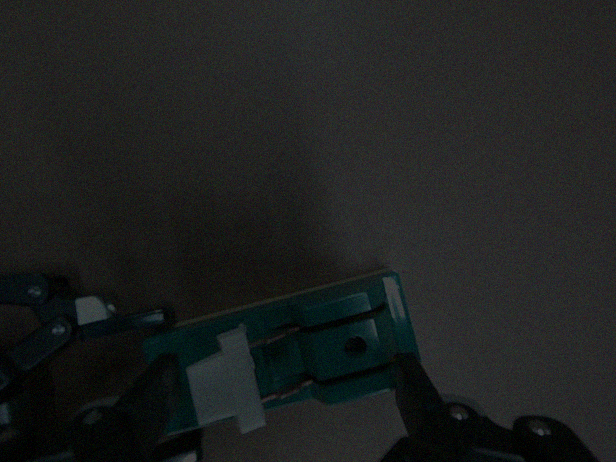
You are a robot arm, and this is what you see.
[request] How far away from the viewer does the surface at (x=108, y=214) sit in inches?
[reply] 7.7
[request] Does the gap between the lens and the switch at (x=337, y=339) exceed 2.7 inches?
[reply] yes
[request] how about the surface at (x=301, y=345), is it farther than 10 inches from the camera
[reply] no
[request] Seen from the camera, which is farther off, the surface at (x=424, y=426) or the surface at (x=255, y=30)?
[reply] surface at (x=255, y=30)
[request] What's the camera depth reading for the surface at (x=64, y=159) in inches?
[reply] 7.7
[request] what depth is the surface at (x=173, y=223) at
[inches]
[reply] 7.7
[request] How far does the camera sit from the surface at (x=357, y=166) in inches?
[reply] 7.8
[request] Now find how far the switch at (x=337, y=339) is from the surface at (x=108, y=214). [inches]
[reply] 5.4
